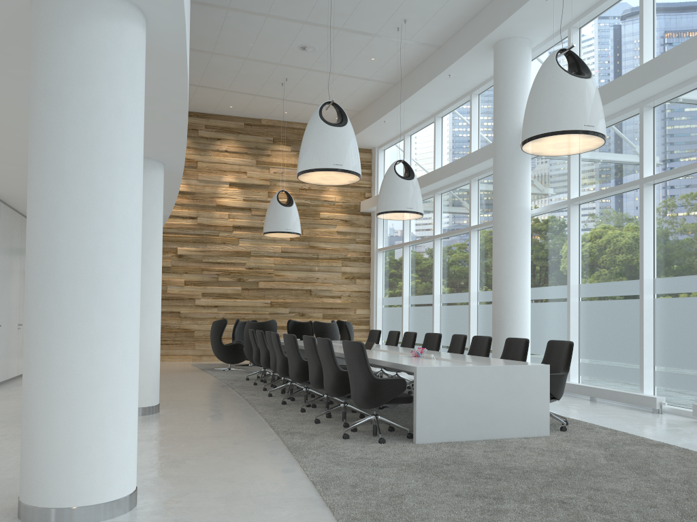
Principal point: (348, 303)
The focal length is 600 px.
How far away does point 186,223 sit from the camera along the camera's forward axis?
1607 cm

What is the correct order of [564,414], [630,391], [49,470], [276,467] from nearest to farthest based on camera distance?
[49,470] < [276,467] < [564,414] < [630,391]

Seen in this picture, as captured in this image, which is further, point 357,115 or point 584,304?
point 357,115

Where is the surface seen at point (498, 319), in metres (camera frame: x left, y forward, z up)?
(-2.62, 10.55, -0.29)

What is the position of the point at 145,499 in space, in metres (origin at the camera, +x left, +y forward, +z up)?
(1.31, 3.90, -1.28)

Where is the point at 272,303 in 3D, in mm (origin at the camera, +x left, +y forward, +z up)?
(2095, 16666, -20)

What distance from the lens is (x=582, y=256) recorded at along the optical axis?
9.85 m

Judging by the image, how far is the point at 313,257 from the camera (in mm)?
17064

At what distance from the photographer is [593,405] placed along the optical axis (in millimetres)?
8550

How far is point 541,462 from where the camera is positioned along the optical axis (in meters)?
5.01

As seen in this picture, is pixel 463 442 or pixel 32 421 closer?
pixel 32 421

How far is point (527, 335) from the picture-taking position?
1049 cm

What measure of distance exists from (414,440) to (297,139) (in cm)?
1289

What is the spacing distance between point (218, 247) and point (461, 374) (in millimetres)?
11616

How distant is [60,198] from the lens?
11.3ft

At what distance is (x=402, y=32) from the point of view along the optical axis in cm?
1158

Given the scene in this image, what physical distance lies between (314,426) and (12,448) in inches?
113

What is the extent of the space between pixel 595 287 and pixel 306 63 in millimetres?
7727

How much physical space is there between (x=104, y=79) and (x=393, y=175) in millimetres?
7764

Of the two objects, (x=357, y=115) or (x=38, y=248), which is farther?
(x=357, y=115)

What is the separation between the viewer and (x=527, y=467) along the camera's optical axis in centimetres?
481

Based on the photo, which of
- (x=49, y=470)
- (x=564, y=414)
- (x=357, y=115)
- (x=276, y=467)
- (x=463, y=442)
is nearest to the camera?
(x=49, y=470)

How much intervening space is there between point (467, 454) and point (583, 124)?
3497mm
